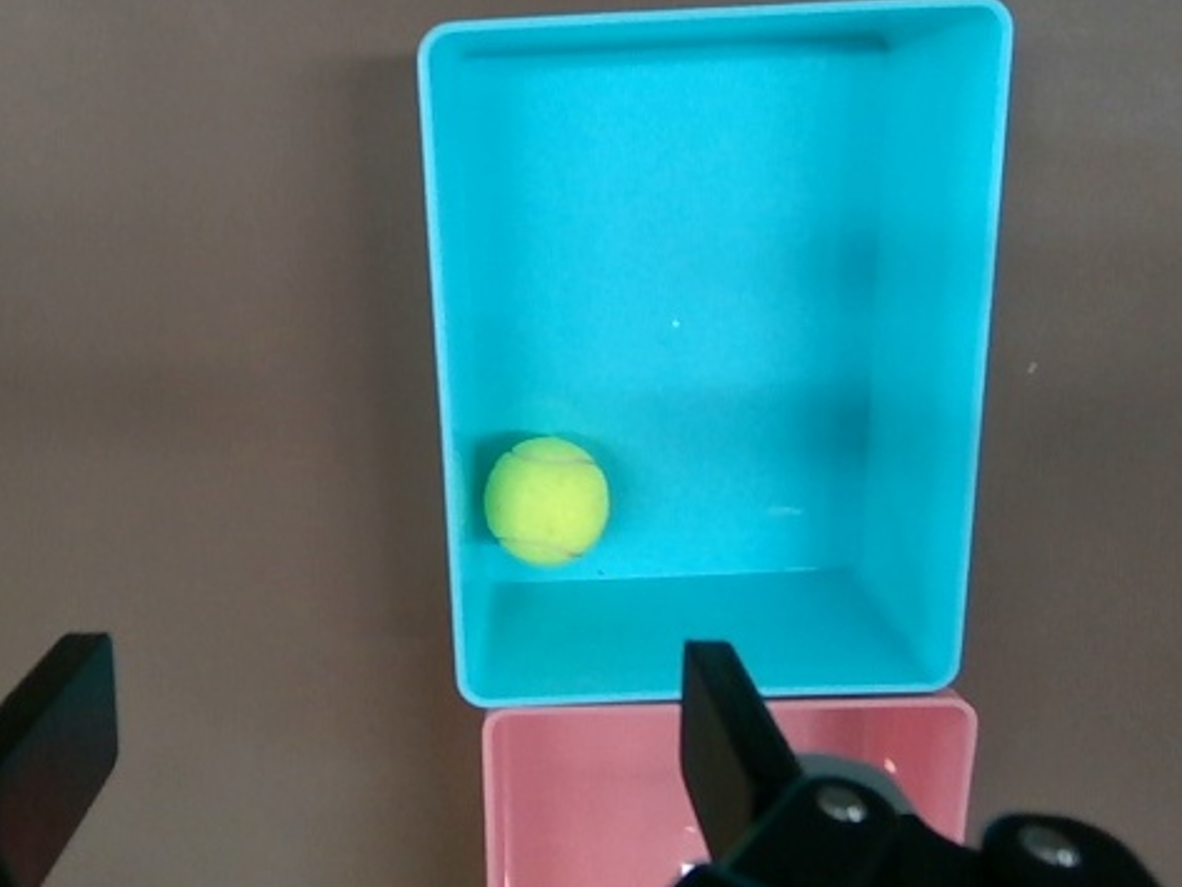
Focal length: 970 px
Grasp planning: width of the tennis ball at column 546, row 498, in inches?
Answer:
Something like 2.6 in.
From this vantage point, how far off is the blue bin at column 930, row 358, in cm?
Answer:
Somewhere near 45.7 cm.
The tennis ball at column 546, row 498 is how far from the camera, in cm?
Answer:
The tennis ball at column 546, row 498 sits about 48.8 cm away.
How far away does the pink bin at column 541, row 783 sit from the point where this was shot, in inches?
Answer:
Roughly 23.3 in.
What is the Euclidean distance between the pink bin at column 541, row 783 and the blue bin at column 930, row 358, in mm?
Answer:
They're about 347 mm apart.
